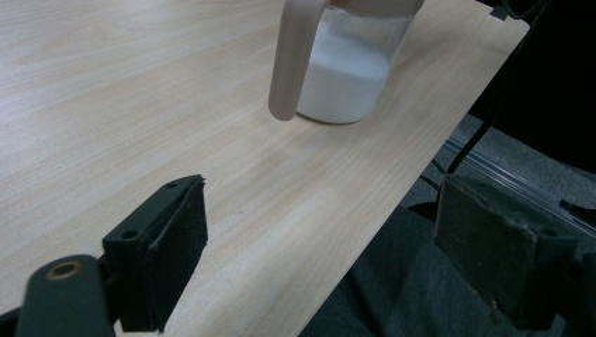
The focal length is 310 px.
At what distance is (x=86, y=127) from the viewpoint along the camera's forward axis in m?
0.17

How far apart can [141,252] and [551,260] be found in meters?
0.08

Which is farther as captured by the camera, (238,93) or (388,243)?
(388,243)

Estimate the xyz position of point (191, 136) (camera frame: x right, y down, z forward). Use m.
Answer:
(-0.064, -0.019, 0.183)

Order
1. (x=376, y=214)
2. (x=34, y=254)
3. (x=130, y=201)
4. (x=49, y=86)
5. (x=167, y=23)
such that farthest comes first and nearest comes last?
(x=167, y=23) > (x=49, y=86) > (x=376, y=214) > (x=130, y=201) > (x=34, y=254)

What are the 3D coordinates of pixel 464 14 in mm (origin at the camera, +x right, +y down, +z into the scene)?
(220, -204, 399)

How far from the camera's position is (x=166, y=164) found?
16.6 cm

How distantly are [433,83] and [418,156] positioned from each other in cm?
10.4

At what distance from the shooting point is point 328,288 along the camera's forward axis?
137mm

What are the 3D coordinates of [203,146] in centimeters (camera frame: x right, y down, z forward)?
(-5.6, -1.3, 17.9)

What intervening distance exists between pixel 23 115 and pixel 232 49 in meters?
0.15

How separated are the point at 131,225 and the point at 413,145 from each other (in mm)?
190

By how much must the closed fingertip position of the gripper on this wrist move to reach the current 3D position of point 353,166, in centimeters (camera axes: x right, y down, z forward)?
(2.5, -0.9, 7.6)

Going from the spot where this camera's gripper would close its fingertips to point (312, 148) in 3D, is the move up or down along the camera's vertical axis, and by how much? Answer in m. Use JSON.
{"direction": "up", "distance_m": 0.021}

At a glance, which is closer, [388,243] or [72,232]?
[72,232]

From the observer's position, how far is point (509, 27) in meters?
0.40

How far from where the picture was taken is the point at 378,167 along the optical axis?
193 mm

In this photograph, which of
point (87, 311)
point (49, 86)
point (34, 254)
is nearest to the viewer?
point (87, 311)

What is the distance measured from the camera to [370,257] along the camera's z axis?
11.12 inches

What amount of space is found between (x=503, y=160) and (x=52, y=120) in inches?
53.18

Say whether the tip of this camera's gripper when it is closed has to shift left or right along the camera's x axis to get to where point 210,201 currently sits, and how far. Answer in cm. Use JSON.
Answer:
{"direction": "left", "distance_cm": 5.5}

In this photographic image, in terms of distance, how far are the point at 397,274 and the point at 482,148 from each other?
1.13m

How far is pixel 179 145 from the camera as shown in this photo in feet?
0.58

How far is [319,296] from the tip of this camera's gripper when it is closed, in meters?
0.05

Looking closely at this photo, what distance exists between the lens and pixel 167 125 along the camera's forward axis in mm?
185

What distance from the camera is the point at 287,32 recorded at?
0.458ft
